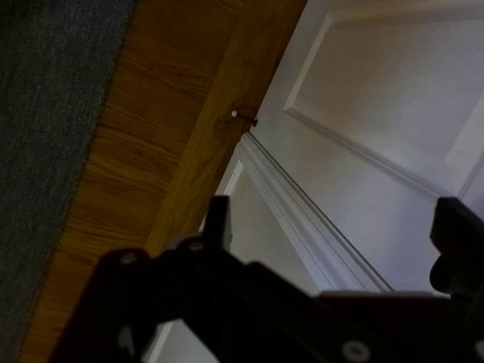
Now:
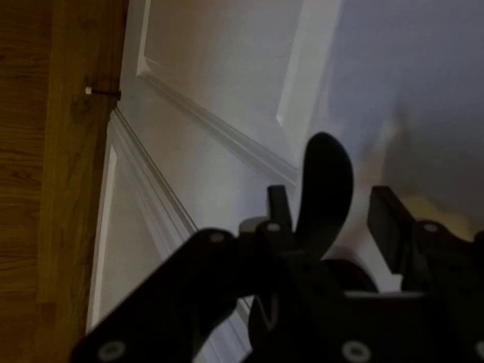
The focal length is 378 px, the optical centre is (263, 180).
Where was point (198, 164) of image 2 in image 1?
[347, 183]
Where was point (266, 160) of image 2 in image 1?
[424, 185]
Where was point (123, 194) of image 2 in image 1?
[243, 201]
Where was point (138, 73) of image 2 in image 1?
[284, 108]
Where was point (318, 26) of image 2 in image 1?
out of view
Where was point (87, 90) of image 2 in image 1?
[233, 113]
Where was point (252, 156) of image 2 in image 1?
[409, 181]
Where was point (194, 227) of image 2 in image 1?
[332, 229]
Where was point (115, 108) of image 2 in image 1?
[247, 132]
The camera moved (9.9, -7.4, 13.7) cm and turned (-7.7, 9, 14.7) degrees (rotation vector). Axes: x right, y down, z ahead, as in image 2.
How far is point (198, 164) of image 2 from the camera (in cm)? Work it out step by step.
Match in image 1: (347, 183)
Lens distortion: small
With the camera's turn undone = (347, 183) rotated by (7.7, -9, -14.7) degrees = (279, 119)
Disparity in x = 279 - 198 = 81 px
Pixels from centre = 279 - 263 = 16 px
Depth = (focal length * move right - pixels from centre * move ahead) / disparity = (378 * 9.9 - 16 * 13.7) / 81 = (3742.2 - 219.2) / 81 = 3523 / 81 = 43.5 cm
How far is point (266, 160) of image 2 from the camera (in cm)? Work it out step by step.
Match in image 1: (424, 185)
Lens distortion: small
With the camera's turn undone = (424, 185) rotated by (7.7, -9, -14.7) degrees = (350, 103)
Disparity in x = 350 - 266 = 84 px
Pixels from centre = 350 - 263 = 87 px
Depth = (focal length * move right - pixels from centre * move ahead) / disparity = (378 * 9.9 - 87 * 13.7) / 84 = (3742.2 - 1191.9) / 84 = 2550.3 / 84 = 30.4 cm
